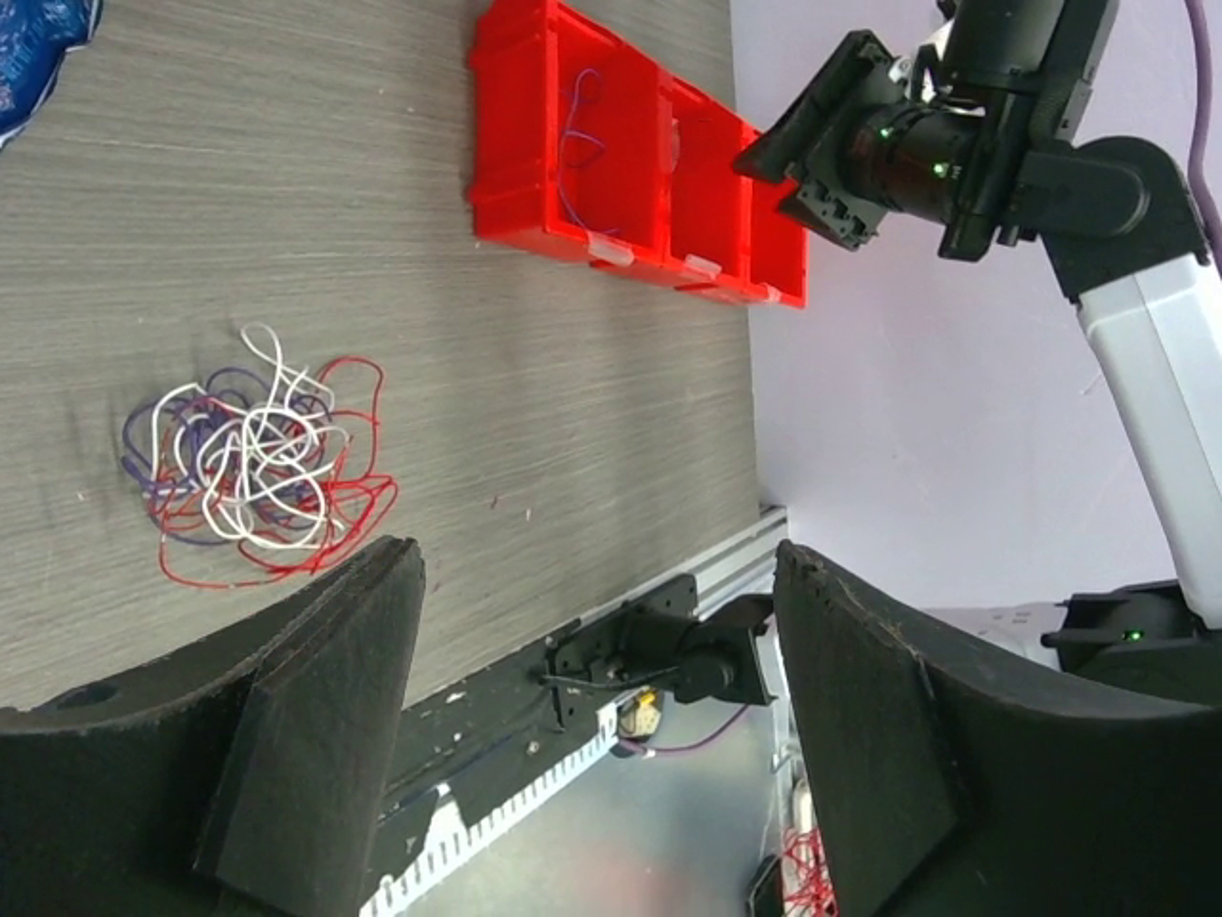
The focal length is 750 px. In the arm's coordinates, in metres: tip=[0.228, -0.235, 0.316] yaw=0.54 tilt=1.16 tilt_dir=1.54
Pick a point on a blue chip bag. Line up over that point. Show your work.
Blue chip bag: at (31, 37)
Where the gripper would land: (82, 501)
Offset right in the picture ~ -0.028 m
Offset up in the picture ~ 0.182 m
Picture right, in the arm's axes = (cos(yaw), sin(yaw)) = (cos(0.54), sin(0.54)) = (0.858, 0.514)
Picture up, in the arm's axes = (-sin(yaw), cos(yaw)) = (-0.514, 0.858)
Move = offset right * picture right + offset up * picture up = -0.028 * (0.858, 0.514) + 0.182 * (-0.514, 0.858) = (-0.118, 0.142) m
Goal = tip + move = (0.228, -0.235) + (-0.118, 0.142) = (0.110, -0.093) m
Length of the move = sqrt((-0.118)**2 + 0.142**2) = 0.185 m
Lined up already (within 0.02 m)? 0.185 >= 0.02, so no
